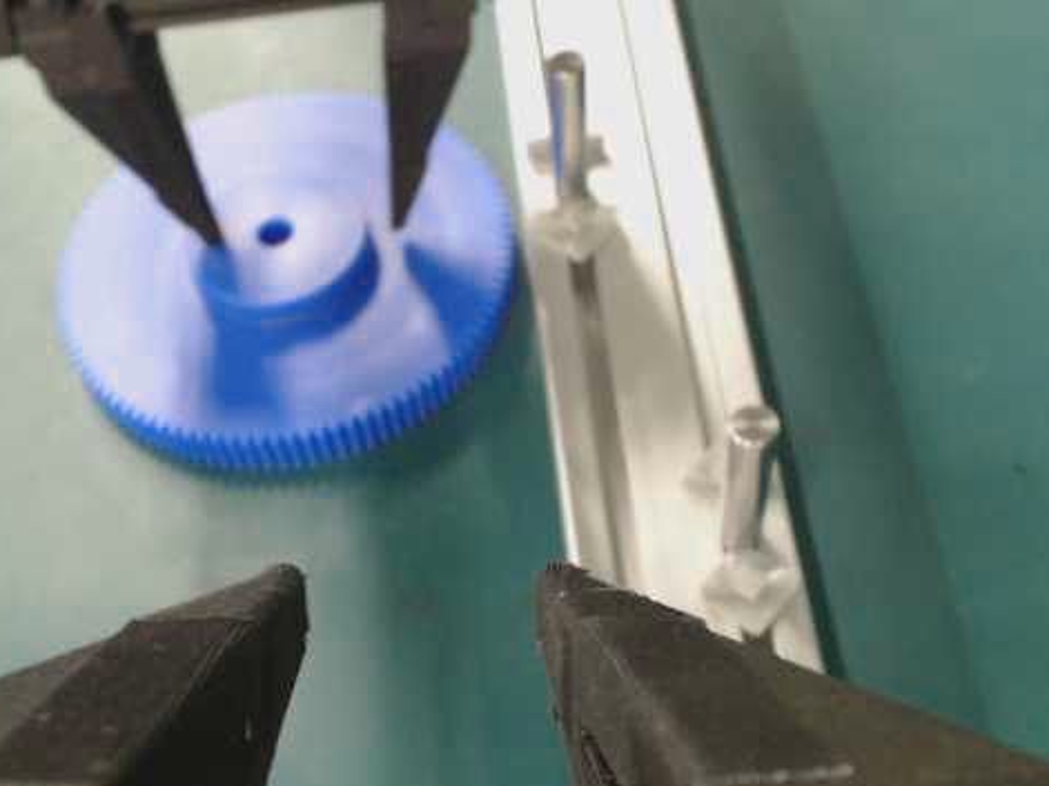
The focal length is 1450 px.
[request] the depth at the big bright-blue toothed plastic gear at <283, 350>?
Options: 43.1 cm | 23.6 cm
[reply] 43.1 cm
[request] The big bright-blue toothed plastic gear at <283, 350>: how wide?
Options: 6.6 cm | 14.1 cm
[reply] 14.1 cm
